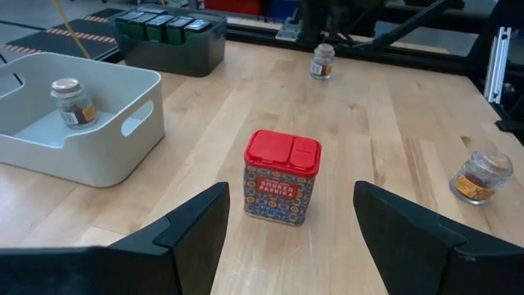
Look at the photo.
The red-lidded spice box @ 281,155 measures 6.2 centimeters across.
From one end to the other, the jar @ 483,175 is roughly 6.3 centimeters.
